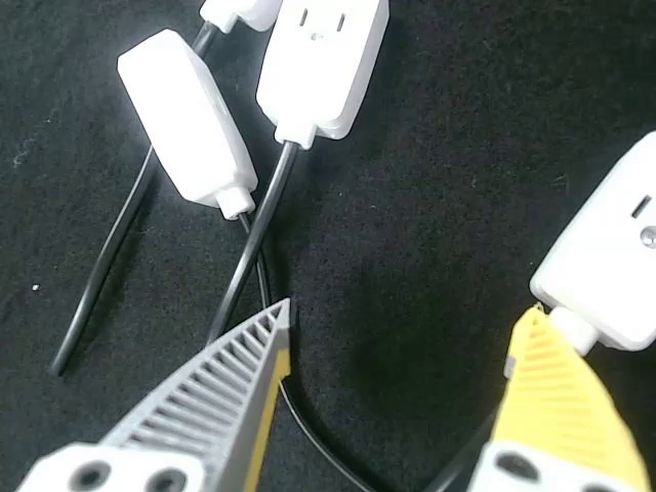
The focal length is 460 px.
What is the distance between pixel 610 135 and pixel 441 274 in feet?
0.207

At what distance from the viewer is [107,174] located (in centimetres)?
17.3

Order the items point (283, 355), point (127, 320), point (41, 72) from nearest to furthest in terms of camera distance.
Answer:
point (283, 355)
point (127, 320)
point (41, 72)

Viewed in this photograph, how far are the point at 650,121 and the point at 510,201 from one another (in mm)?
45

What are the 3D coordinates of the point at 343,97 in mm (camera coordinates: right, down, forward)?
(8, -42, 137)

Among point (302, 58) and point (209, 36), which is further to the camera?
point (209, 36)

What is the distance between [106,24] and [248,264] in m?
0.119

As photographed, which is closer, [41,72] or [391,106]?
[391,106]

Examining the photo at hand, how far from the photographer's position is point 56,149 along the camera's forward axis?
180mm

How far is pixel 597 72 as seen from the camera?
0.140 metres

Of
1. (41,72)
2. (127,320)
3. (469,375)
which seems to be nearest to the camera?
(469,375)

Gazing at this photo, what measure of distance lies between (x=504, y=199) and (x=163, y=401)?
109 millimetres

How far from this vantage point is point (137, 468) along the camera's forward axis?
0.069 metres

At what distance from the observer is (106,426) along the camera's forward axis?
0.158m

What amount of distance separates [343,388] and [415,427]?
23mm

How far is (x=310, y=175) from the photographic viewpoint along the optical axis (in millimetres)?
155

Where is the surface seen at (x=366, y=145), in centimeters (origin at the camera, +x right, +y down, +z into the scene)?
(1.6, -3.1, 15.3)

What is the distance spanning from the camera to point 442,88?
15.0 cm

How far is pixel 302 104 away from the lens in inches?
5.51

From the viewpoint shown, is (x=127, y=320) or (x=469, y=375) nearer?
(x=469, y=375)

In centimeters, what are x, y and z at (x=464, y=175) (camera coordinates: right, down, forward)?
(4.6, -2.0, 14.4)

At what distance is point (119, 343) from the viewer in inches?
6.36

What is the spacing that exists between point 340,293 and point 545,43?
0.329ft
